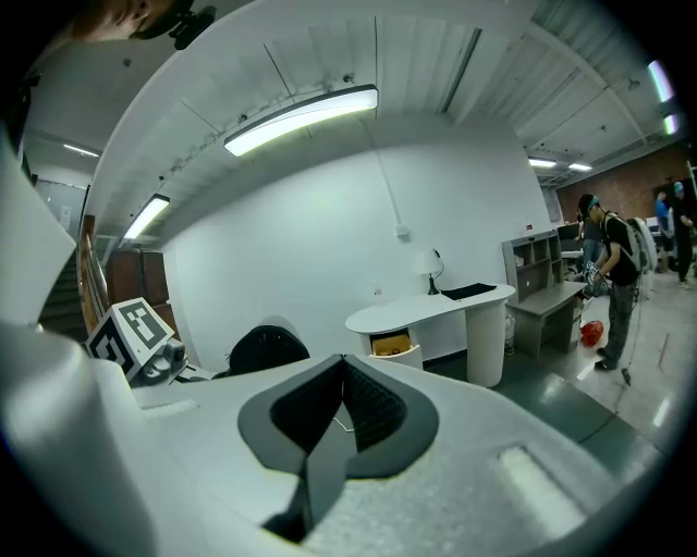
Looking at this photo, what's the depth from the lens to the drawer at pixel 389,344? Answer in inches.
Approximately 38.1 inches.
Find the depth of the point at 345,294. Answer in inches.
Roughly 56.1 inches.
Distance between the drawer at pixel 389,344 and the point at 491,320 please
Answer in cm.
Estimated: 68.7 centimeters.
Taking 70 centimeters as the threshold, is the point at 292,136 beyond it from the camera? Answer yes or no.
Yes
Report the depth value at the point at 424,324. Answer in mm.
Roughly 1366 millimeters.
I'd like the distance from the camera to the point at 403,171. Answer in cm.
The depth is 129.1 centimeters.
